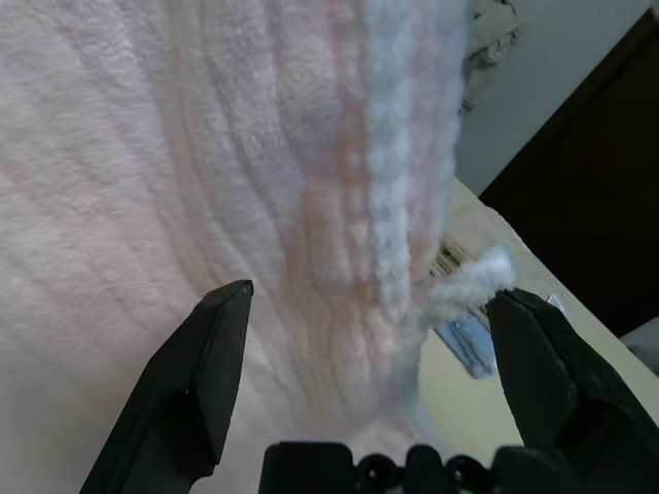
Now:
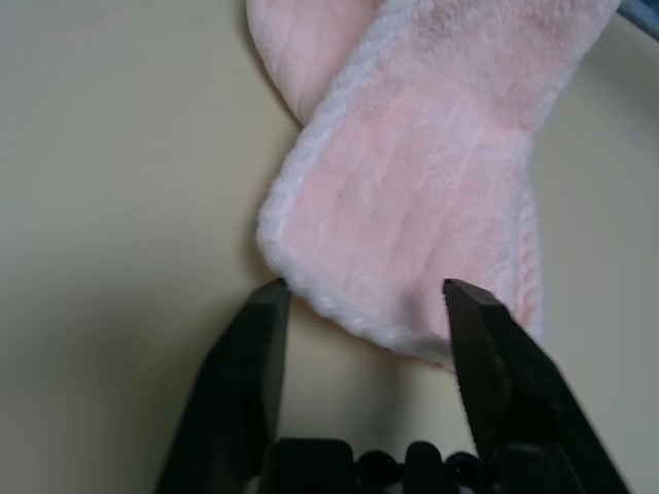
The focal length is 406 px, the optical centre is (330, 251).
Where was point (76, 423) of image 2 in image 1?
out of view
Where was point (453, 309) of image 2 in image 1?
on the gripper
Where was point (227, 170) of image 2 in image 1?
out of view
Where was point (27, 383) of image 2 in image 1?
out of view
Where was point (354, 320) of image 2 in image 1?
out of view
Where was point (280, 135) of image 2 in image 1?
out of view
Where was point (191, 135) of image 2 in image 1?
out of view
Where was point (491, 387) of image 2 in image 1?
on the gripper
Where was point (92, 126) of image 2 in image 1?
out of view
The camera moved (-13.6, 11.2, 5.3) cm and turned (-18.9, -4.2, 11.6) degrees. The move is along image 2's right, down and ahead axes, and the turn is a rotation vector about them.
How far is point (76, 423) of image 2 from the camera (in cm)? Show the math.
Match in image 1: out of view, so can't triangulate
Estimated depth ≈ 11.1 cm
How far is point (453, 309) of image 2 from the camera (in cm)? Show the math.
Match in image 1: it moves with the camera, so can't triangulate
Estimated depth ≈ 11.2 cm
